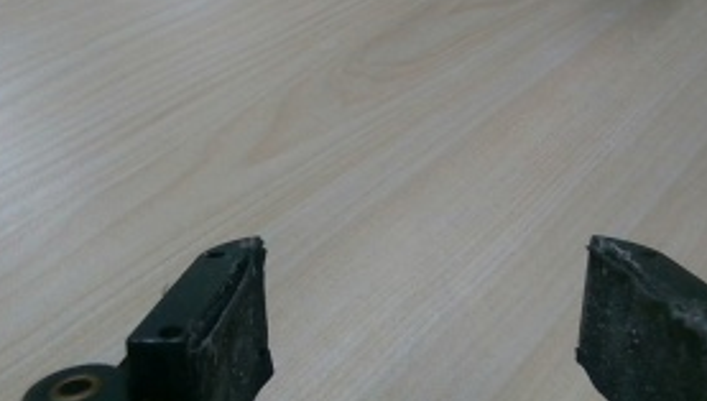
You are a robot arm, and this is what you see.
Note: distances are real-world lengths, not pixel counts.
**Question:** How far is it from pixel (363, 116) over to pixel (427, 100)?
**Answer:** Approx. 3.4 cm

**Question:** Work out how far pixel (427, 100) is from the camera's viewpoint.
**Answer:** Approx. 27.6 cm

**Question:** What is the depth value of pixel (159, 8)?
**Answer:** Approx. 32.8 cm

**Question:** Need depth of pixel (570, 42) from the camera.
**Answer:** Approx. 31.3 cm

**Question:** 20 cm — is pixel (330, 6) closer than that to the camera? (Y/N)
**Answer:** N

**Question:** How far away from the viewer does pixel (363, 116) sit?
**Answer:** Approx. 26.7 cm

